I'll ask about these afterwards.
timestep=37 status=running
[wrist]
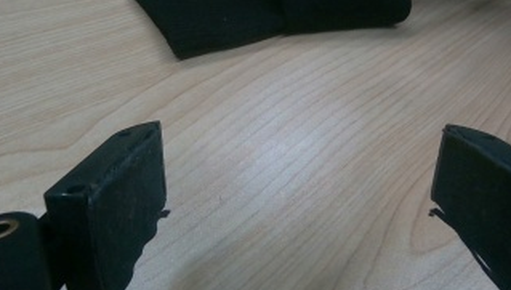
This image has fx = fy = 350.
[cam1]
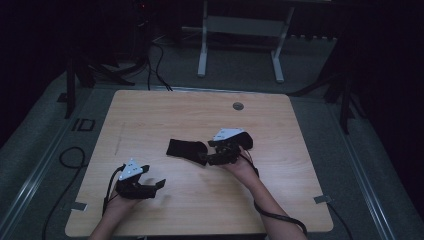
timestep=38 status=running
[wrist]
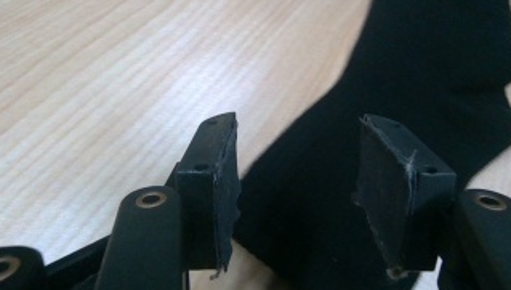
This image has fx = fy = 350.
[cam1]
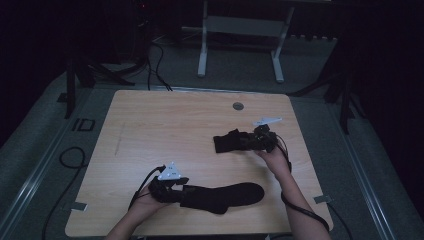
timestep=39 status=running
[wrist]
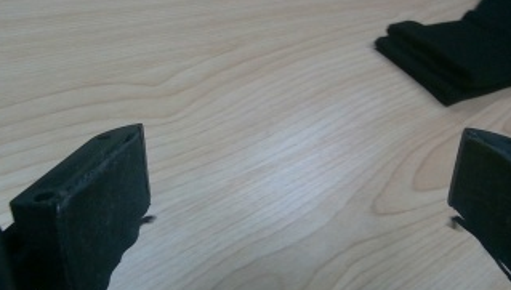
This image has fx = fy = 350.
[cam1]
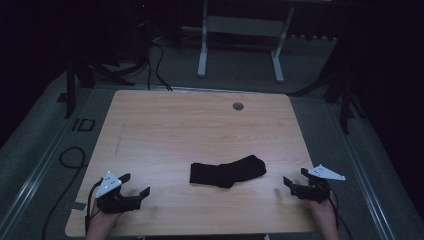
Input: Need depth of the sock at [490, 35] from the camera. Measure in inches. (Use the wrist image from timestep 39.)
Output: 10.2 inches
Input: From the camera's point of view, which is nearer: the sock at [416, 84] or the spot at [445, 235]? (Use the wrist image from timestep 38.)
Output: The spot at [445, 235]
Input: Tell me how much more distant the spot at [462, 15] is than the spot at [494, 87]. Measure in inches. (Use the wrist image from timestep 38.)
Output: 1.1 inches
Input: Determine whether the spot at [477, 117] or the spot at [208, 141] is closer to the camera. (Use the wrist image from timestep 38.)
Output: The spot at [208, 141]
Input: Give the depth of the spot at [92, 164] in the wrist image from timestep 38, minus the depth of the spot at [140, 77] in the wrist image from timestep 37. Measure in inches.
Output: -1.3 inches
